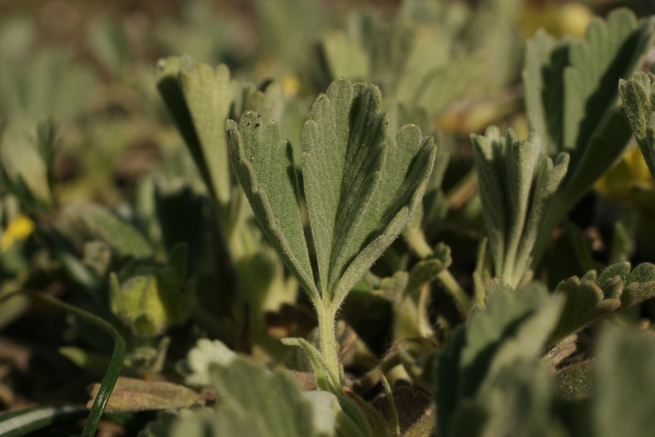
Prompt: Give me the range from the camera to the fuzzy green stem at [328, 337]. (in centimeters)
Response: About 8.2 cm

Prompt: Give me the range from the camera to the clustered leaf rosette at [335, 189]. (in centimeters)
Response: About 8.5 cm

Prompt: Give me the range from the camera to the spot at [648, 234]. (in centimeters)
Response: About 11.0 cm

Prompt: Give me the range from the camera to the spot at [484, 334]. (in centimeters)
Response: About 6.8 cm

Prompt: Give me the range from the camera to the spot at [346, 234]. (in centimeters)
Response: About 8.3 cm

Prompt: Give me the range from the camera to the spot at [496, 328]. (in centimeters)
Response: About 6.8 cm

